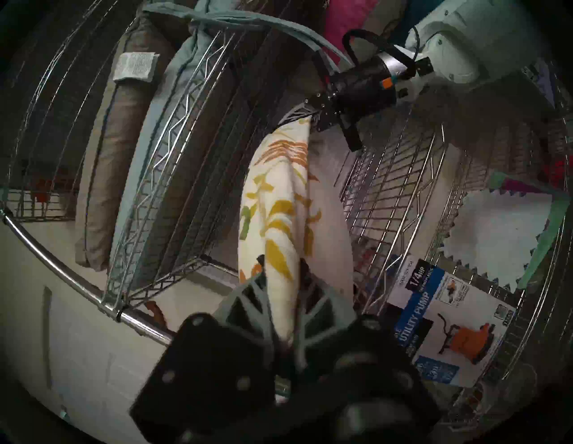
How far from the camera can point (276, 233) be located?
10.8cm

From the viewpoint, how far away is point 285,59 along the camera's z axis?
0.661m

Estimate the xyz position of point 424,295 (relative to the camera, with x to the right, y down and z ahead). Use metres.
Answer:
(0.234, 0.125, 0.341)

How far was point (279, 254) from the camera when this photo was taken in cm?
10.2

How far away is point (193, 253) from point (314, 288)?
0.607 m

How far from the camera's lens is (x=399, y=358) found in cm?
6.1

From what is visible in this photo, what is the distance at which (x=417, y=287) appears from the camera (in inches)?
13.38

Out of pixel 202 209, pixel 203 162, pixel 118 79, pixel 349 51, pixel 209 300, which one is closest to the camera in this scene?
pixel 349 51

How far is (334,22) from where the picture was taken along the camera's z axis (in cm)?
44.5

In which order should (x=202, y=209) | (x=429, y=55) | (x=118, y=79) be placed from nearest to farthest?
(x=429, y=55), (x=118, y=79), (x=202, y=209)

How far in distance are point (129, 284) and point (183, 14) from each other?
0.460 m

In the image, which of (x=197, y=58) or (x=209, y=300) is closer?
(x=197, y=58)

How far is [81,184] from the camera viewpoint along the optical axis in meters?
0.342

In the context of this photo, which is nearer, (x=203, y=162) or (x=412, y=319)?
(x=412, y=319)

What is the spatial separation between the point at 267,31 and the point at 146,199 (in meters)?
0.444

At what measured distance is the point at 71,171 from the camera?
20.59 inches

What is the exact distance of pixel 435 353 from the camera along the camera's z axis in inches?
13.61

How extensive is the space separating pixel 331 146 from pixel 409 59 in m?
0.665

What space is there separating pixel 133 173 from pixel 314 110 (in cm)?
32.2

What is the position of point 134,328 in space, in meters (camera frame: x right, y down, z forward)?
(-0.230, 0.165, 0.297)

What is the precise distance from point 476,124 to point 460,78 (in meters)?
0.626

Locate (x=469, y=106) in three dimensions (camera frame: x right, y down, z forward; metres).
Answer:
(0.587, -0.364, 0.579)
